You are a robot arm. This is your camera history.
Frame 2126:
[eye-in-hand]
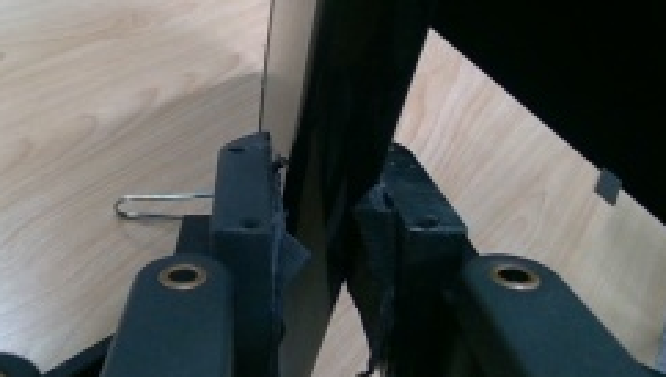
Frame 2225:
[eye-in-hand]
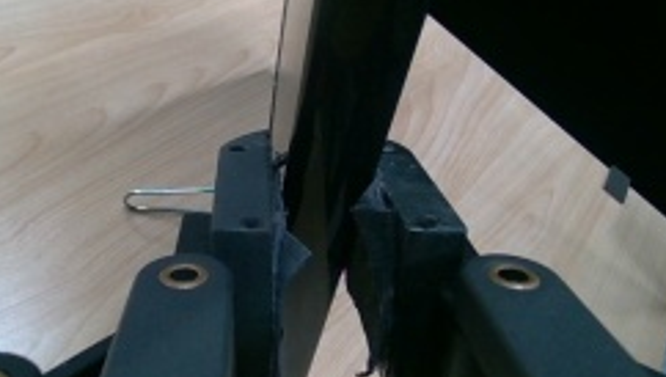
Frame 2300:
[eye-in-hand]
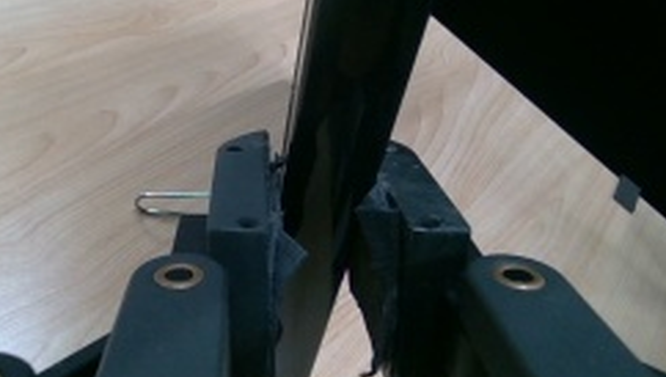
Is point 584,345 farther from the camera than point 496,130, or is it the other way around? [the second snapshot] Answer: Point 496,130.
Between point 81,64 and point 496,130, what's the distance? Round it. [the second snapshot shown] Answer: About 0.34 meters.
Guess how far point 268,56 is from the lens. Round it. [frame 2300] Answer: About 0.43 meters.
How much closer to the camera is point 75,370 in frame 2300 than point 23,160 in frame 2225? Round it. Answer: 0.21 meters.
